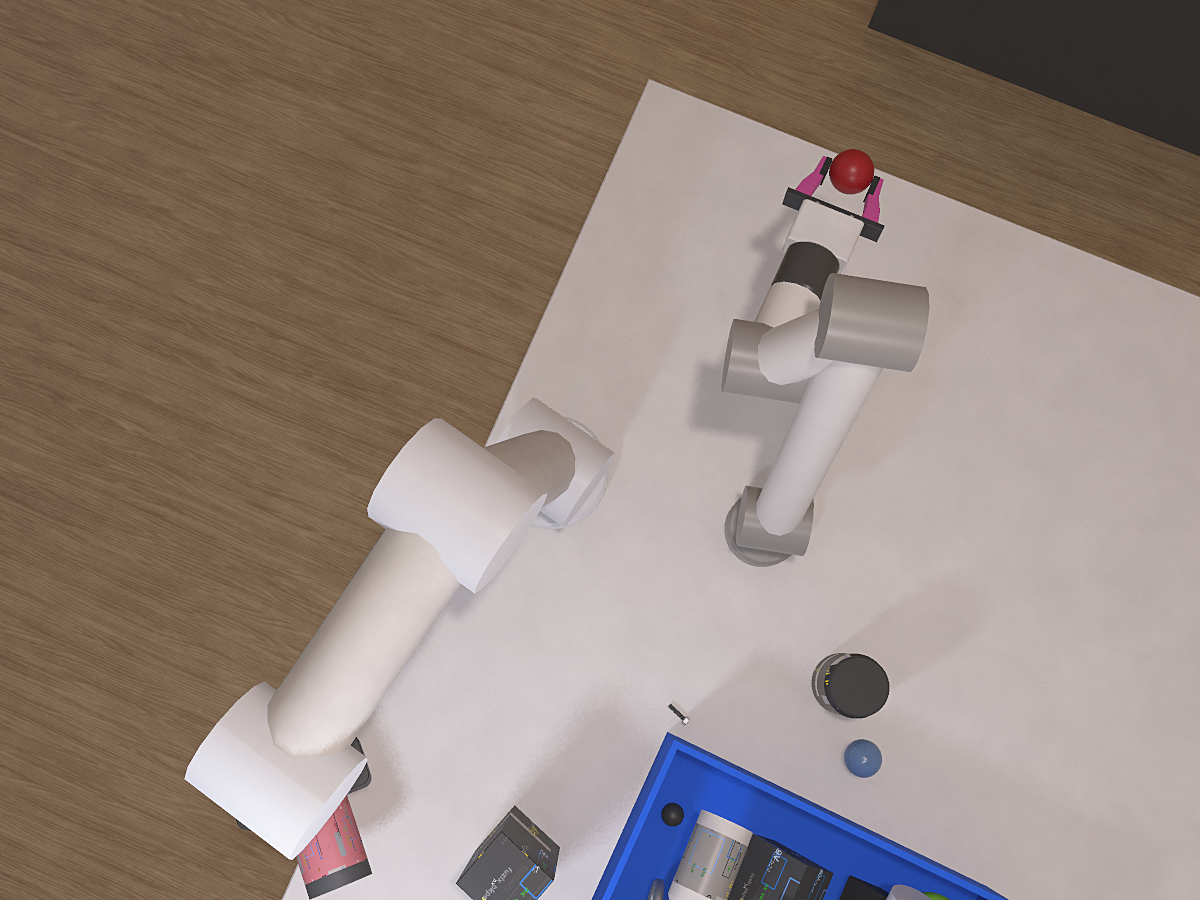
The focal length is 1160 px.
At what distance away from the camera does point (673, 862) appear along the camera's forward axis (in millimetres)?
1319

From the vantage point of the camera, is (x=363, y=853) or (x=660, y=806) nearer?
(x=363, y=853)

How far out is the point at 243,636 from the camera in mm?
2150

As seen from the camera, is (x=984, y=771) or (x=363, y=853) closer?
(x=363, y=853)

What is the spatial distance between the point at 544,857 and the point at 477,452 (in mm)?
490

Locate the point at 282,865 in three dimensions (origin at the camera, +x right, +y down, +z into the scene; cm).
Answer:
(-56.9, 74.5, 208.2)

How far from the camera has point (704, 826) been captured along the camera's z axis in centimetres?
120.9

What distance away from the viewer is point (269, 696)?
3.199 feet

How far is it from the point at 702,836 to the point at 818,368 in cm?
53.3

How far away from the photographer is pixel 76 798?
2.100 metres

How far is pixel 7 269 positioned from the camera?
7.436ft

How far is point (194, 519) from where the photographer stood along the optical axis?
218.6cm

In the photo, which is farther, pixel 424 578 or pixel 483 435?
pixel 483 435

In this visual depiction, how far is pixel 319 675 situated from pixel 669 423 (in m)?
0.601

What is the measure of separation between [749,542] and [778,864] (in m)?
0.344

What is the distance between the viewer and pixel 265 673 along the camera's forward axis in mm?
2138

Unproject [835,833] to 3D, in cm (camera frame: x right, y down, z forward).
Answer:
(26.9, 43.7, 132.5)

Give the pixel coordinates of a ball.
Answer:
[851,171]
